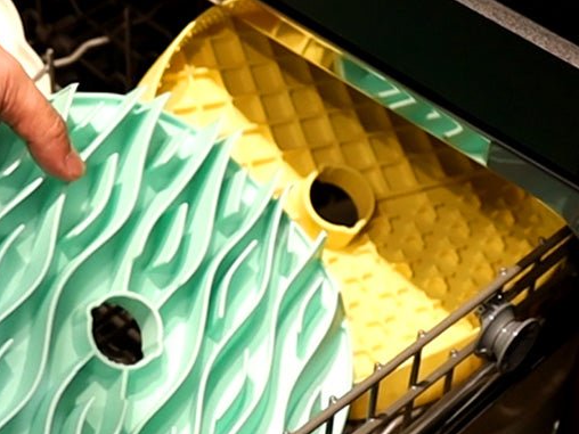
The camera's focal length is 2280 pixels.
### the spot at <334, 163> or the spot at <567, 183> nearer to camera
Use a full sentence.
The spot at <334, 163> and the spot at <567, 183> differ in depth, and the closer of them is the spot at <567, 183>.

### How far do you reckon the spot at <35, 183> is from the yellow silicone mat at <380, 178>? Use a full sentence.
From the spot at <35, 183> to the yellow silicone mat at <380, 178> it is 18.5 cm.

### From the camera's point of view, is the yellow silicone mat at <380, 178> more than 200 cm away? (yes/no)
no

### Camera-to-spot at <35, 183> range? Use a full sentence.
The spot at <35, 183> has a depth from the camera of 108.3 cm.

